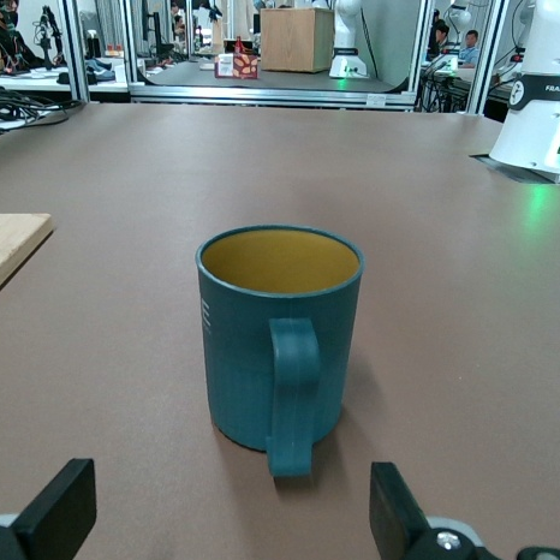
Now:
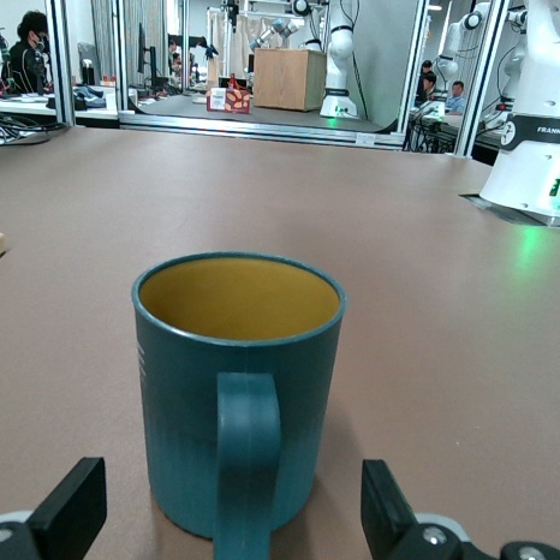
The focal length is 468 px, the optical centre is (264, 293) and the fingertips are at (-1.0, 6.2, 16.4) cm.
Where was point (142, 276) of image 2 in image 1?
[202, 246]
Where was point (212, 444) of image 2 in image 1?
[265, 374]
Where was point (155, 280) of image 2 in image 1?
[212, 249]
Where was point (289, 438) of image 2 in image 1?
[323, 367]
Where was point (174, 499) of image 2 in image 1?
[233, 422]
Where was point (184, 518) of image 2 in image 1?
[242, 436]
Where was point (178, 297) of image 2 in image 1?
[231, 262]
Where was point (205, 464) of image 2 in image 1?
[259, 391]
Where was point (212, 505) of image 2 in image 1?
[264, 423]
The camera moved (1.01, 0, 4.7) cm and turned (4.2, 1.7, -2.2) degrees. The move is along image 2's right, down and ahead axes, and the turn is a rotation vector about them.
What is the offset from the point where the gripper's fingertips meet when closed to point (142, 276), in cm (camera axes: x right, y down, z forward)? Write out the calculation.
In image 1: (202, 246)
Lens distortion: small
Without the rotation = (202, 246) rotated by (-4.2, -1.7, 2.2) degrees = (189, 278)
Disparity in x = 189 - 142 = 47 px
Pixels from centre = 189 - 264 = -75 px
Depth = (focal length * move right - pixels from centre * move ahead) / disparity = (468 * 1.01 - (-75) * 4.7) / 47 = (472.68 - (-352.5)) / 47 = 825.18 / 47 = 17.6 cm
Right of the camera = (x - centre x) * depth / focal length = (142 - 264) * 17.6 / 468 = -4.6 cm
Down from the camera = (y - centre y) * depth / focal length = (276 - 293) * 17.6 / 468 = -0.6 cm
From the fingertips = (right, down, depth) - fingertips = (-4.6, -0.6, 17.6) - (-1.0, 6.2, 16.4) = (-3.6, -6.8, 1.2) cm
Is that point where the fingertips would close? no
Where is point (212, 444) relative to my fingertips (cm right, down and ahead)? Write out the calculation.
In image 1: (265, 374)
Lens distortion: small
Without the rotation = (265, 374) rotated by (-4.2, -1.7, 2.2) degrees = (247, 410)
Disparity in x = 247 - 212 = 35 px
Pixels from centre = 247 - 264 = -17 px
Depth = (focal length * move right - pixels from centre * move ahead) / disparity = (468 * 1.01 - (-17) * 4.7) / 35 = (472.68 - (-79.9)) / 35 = 552.58 / 35 = 15.8 cm
Right of the camera = (x - centre x) * depth / focal length = (212 - 264) * 15.8 / 468 = -1.8 cm
Down from the camera = (y - centre y) * depth / focal length = (444 - 293) * 15.8 / 468 = 5.1 cm
From the fingertips = (right, down, depth) - fingertips = (-1.8, 5.1, 15.8) - (-1.0, 6.2, 16.4) = (-0.8, -1.1, -0.6) cm
Is that point where the fingertips would close? maybe
